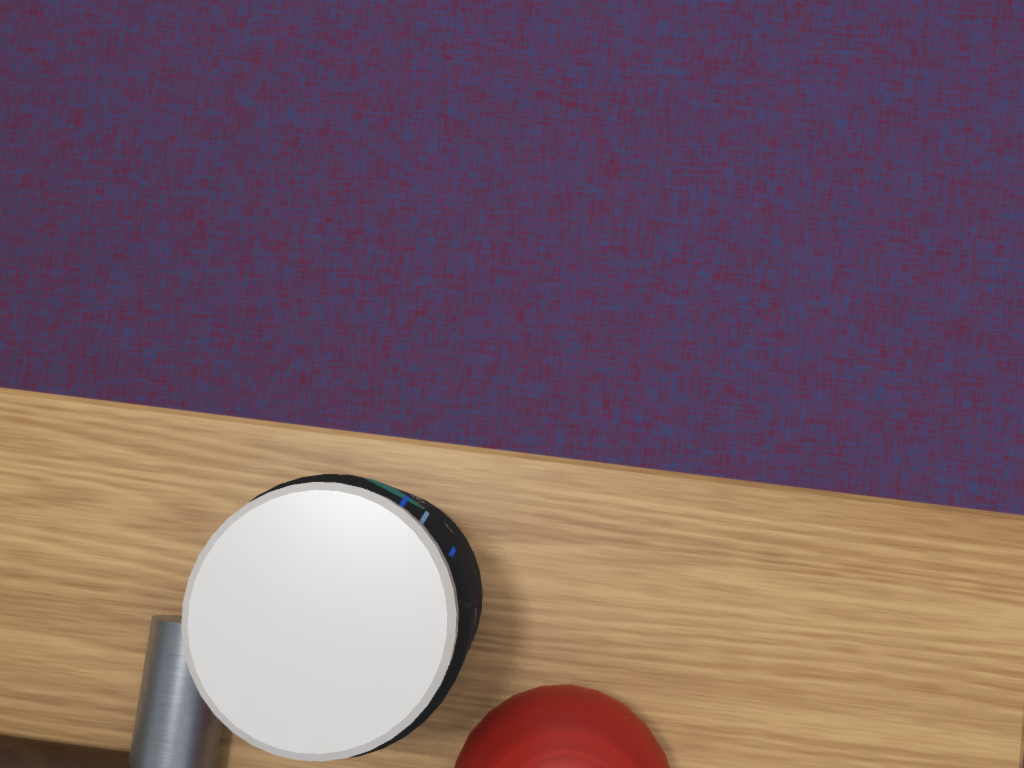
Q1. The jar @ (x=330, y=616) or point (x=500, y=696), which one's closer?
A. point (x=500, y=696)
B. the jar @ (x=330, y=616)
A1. B

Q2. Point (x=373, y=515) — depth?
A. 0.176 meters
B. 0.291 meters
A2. B

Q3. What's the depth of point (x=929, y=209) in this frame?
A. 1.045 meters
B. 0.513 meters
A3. A

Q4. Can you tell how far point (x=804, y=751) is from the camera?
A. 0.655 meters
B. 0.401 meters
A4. B

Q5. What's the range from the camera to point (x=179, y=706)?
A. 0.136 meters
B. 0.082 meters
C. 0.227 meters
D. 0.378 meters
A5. D

